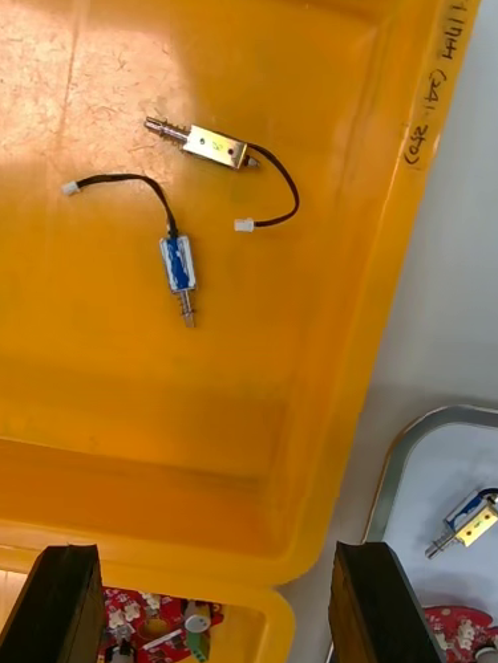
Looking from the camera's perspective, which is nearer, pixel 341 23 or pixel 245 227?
pixel 245 227

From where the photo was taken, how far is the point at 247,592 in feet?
0.888

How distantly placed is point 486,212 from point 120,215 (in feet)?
0.669

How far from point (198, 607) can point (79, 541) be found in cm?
11.1

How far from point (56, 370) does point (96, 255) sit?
0.238 feet

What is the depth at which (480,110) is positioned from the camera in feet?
0.923

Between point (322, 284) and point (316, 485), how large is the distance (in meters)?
0.108

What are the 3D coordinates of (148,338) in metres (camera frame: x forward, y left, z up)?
(0.298, 0.058, -0.004)

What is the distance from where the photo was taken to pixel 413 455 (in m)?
0.329

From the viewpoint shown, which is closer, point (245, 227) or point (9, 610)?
point (245, 227)

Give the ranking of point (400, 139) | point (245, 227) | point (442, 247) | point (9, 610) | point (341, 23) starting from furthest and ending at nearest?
point (9, 610), point (442, 247), point (341, 23), point (245, 227), point (400, 139)

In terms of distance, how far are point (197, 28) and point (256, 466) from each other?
0.814ft

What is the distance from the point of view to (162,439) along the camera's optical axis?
0.316 meters

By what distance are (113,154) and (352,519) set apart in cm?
26.4

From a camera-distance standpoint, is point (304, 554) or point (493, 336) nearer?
point (304, 554)

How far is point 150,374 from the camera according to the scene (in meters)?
0.304

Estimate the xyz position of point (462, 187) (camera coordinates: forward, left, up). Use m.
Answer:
(0.292, -0.118, 0.080)

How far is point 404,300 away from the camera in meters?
0.306

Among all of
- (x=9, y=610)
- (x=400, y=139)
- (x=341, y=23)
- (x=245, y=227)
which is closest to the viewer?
(x=400, y=139)

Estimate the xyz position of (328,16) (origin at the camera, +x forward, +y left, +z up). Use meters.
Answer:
(0.260, -0.040, 0.160)

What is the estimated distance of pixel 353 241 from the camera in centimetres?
25.3

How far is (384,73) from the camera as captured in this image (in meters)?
0.249

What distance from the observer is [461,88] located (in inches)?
10.92
